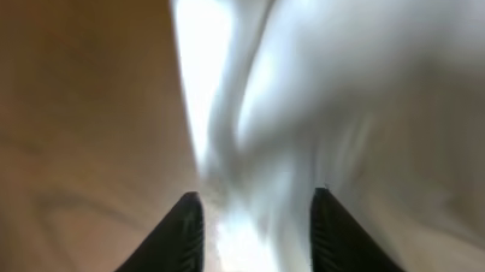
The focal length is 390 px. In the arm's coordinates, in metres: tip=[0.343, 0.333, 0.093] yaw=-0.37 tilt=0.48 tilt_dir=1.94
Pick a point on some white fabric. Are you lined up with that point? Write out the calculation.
White fabric: at (408, 27)
Where the gripper would land: (319, 139)
Offset right in the image ~ 0.036 m
Offset up in the image ~ 0.051 m
Image right, in the arm's axes = (cos(yaw), sin(yaw)) = (cos(-0.37), sin(-0.37)) = (0.932, -0.362)
Image up, in the arm's axes = (-sin(yaw), cos(yaw)) = (0.362, 0.932)
Move = offset right * image right + offset up * image up = 0.036 * (0.932, -0.362) + 0.051 * (0.362, 0.932) = (0.052, 0.035) m
New position = tip + move = (0.343, 0.333) + (0.052, 0.035) = (0.395, 0.368) m
Distance to move = sqrt(0.052**2 + 0.035**2) = 0.063 m
Lined up (within 0.02 m)? 0.063 >= 0.02, so no
